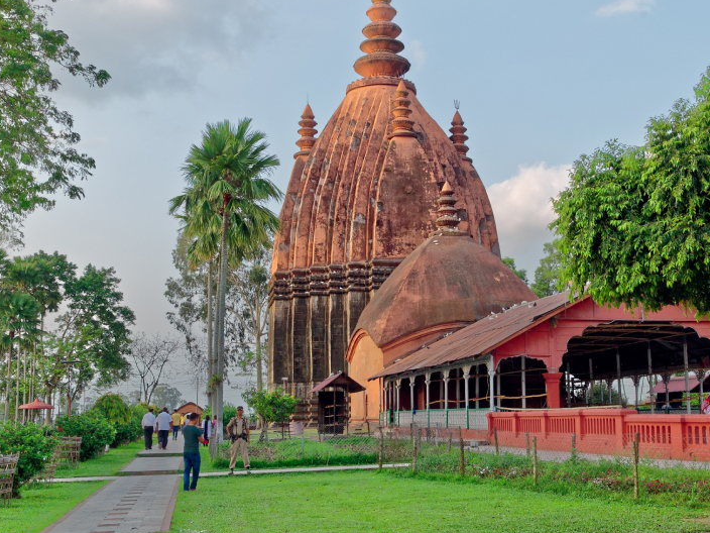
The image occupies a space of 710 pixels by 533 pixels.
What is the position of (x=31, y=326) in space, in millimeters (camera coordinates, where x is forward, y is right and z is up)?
(52254, -20195, -3758)

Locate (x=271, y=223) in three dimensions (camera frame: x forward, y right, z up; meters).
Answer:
(30.32, -3.05, 1.58)

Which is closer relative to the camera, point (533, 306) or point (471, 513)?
point (471, 513)

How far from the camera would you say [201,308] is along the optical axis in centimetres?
6530

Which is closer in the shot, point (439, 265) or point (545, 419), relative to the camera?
point (545, 419)

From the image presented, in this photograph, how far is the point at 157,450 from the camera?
33078 millimetres

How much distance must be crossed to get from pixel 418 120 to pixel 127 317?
26.3 m

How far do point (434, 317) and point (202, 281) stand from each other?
30096 millimetres

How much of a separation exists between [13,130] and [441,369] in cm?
2108

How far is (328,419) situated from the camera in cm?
4316

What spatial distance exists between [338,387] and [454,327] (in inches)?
242

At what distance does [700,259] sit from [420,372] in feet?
65.5

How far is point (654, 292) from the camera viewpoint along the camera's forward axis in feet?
42.8

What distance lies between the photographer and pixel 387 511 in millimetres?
11690

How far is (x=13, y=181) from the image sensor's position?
1047cm

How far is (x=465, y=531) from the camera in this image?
946 centimetres

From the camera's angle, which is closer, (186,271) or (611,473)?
(611,473)

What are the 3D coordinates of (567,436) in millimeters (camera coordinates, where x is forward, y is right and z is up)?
(17458, 4578, -3664)

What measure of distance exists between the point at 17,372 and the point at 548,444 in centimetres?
3511

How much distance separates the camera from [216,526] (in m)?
10.7

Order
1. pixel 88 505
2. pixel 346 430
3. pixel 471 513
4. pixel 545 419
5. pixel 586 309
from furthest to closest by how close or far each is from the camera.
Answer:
1. pixel 346 430
2. pixel 586 309
3. pixel 545 419
4. pixel 88 505
5. pixel 471 513

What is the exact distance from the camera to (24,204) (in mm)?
10608

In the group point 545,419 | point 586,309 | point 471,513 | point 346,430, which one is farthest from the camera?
point 346,430
